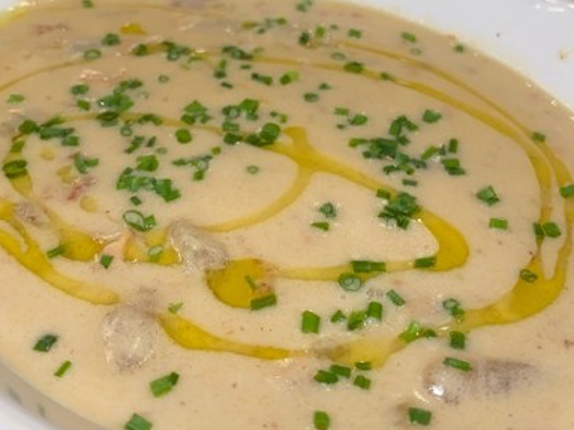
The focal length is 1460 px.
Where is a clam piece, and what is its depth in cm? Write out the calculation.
Position in the image: (477, 379)
Opposite edges: (424, 385), (535, 373)
Size in pixels = sqrt((535 - 424)^2 + (385 - 373)^2) = 112 px
True size ≈ 2.2 cm
Depth = focal length * true size / size in pixels = 1460 * 2.2 / 112 = 28.7 cm
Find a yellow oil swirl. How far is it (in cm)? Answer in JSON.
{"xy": [263, 273], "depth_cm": 29.5}
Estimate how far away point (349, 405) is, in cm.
28.0
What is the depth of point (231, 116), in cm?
32.3
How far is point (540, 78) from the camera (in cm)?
33.0
